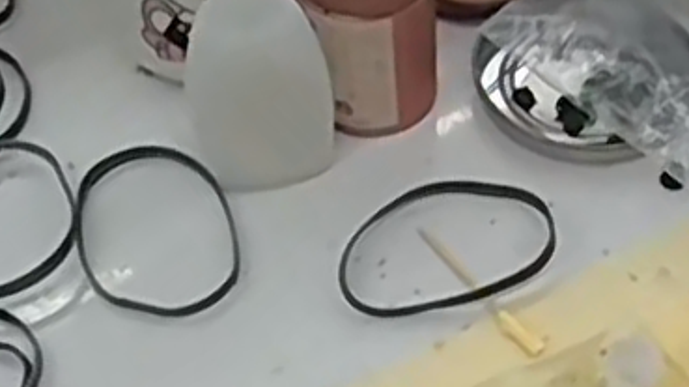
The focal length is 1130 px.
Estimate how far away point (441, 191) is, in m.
0.357
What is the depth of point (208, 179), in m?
0.354
